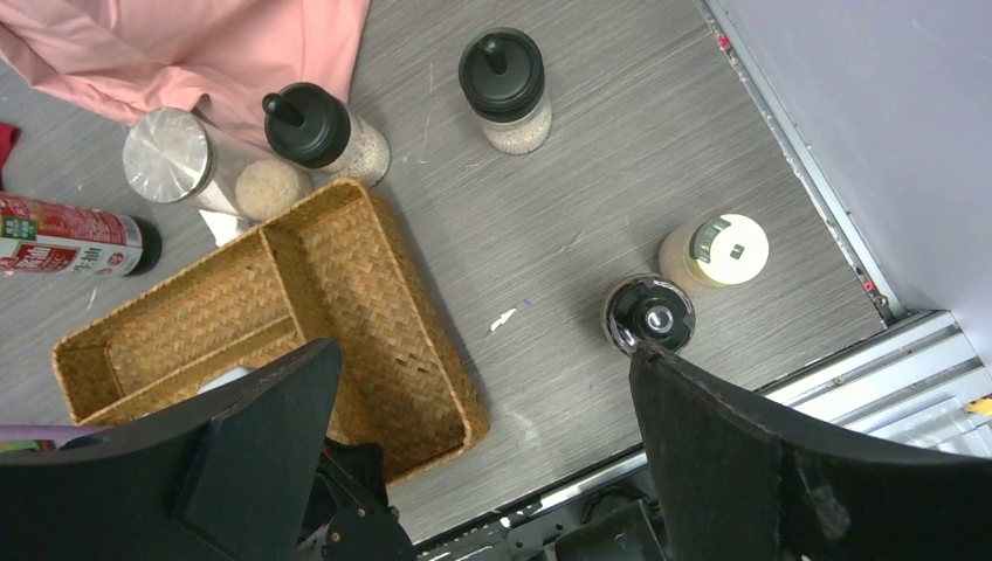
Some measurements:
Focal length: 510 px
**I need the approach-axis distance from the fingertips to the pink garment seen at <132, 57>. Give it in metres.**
0.314

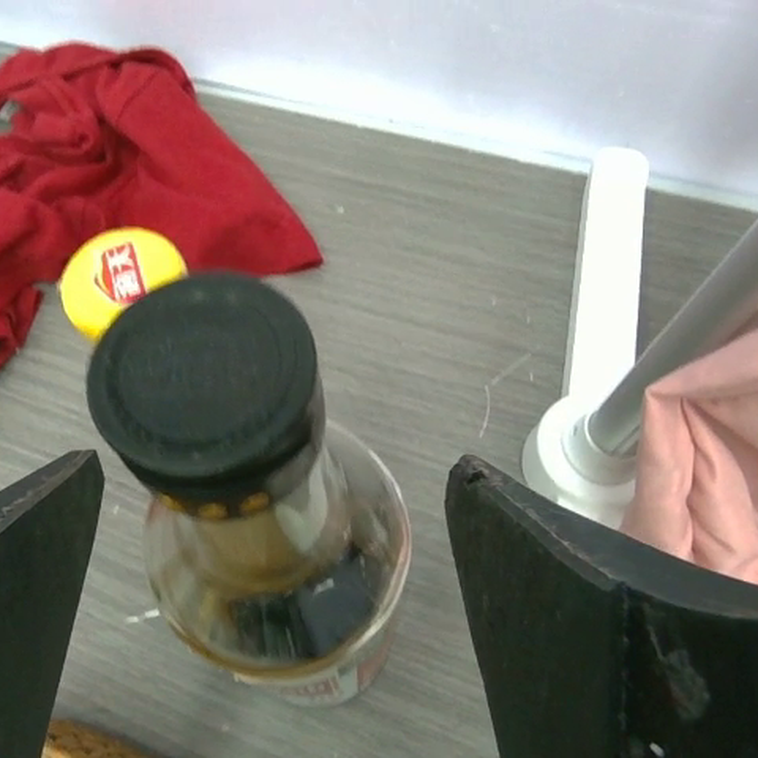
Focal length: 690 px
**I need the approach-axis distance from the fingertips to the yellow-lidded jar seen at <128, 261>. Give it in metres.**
0.055

